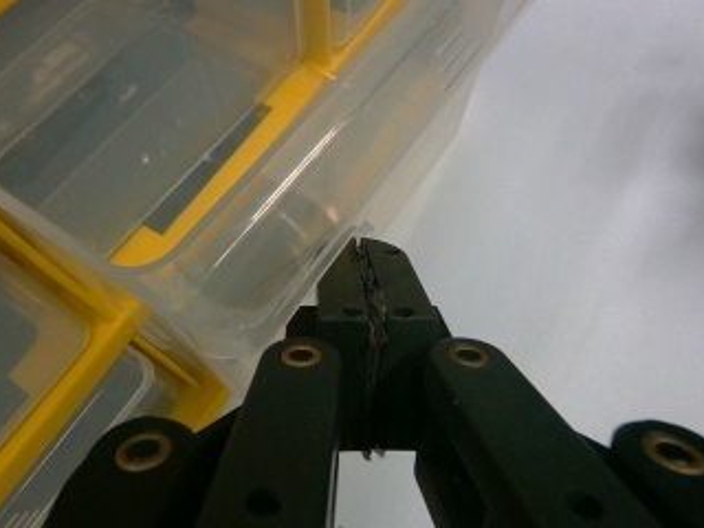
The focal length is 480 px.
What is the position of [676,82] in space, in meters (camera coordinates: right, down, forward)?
(0.220, -0.124, 0.343)

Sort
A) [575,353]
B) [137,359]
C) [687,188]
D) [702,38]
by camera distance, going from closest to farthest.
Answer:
1. [137,359]
2. [575,353]
3. [687,188]
4. [702,38]

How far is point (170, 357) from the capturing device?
0.18 metres

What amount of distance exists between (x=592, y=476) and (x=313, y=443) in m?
0.03

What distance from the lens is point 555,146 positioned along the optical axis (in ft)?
1.04

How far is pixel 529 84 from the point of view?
342 mm

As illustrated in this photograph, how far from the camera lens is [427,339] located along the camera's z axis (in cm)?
8.5

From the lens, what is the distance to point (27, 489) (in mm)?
130

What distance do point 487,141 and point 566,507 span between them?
29.6 centimetres

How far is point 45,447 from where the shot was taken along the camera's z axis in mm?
129

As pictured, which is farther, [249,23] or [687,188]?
[687,188]

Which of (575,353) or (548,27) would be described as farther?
(548,27)

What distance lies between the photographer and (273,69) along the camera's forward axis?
18.2cm

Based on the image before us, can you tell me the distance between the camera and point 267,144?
0.17 m

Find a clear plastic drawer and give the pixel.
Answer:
(287, 210)

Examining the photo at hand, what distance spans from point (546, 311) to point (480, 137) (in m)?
0.12

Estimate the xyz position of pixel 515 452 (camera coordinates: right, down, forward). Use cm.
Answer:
(1.9, 2.2, 5.7)

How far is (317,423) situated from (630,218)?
292mm
